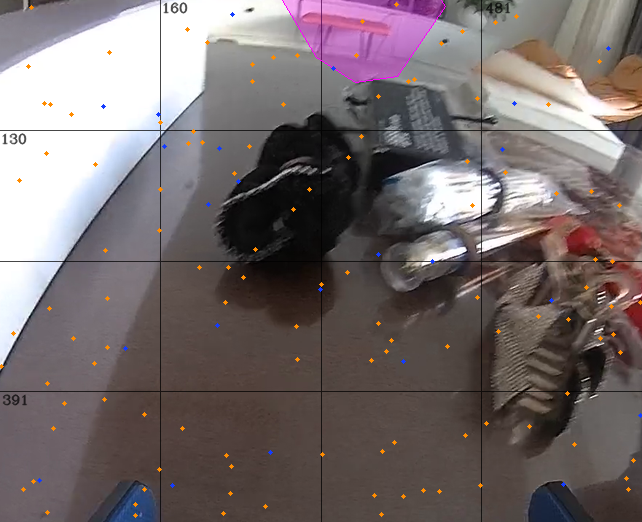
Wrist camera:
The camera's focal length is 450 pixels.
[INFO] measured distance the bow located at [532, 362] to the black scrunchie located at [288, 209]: 4.8 inches
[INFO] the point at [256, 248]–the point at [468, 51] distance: 107.8 inches
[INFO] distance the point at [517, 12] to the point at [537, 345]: 114.5 inches
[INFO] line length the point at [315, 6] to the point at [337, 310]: 105.8 inches
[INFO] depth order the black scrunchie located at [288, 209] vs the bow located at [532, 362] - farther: the black scrunchie
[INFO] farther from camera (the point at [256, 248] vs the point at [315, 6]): the point at [315, 6]
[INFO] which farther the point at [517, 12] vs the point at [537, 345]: the point at [517, 12]
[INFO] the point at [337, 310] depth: 7.7 inches
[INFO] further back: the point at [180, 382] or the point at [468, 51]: the point at [468, 51]
